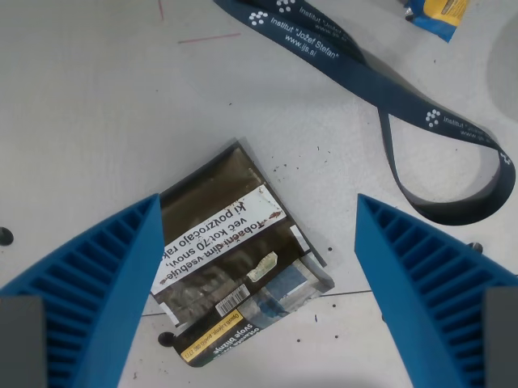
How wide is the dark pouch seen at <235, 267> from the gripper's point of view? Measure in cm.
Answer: 14.3
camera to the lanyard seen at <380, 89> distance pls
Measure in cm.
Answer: 35.0
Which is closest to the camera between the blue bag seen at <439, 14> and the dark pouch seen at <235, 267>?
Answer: blue bag
